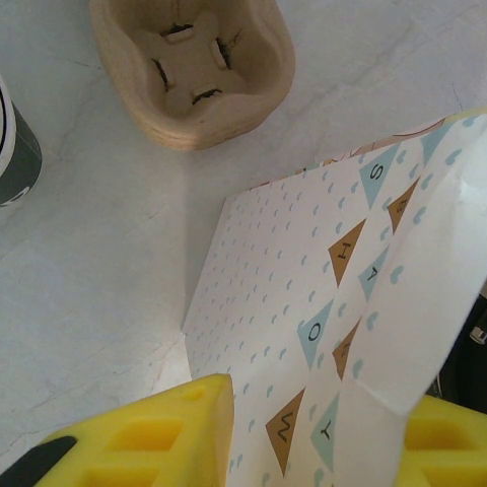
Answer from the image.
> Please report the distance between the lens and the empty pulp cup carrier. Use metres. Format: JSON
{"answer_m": 0.26}
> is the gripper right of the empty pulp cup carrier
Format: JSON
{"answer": true}
